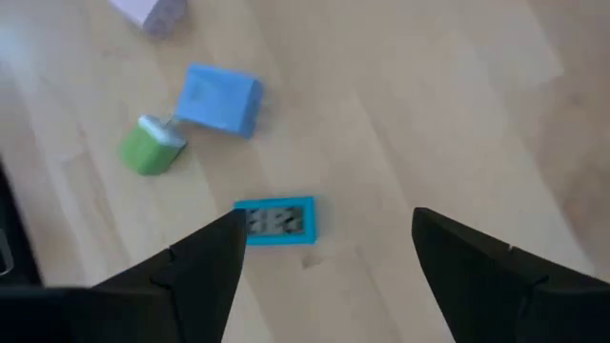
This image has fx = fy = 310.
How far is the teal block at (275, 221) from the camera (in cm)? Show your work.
Actual span ~ 3.5 cm
Opposite edges: (274, 198), (277, 244)
Apparent span = sqrt((277 - 274)**2 + (244 - 198)**2) = 46 px
Distance from the camera = focal length * actual span / apparent span = 310 * 3.5 / 46 = 23.6 cm
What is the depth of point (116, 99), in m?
0.278
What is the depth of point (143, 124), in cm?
23.7
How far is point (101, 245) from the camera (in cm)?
27.6
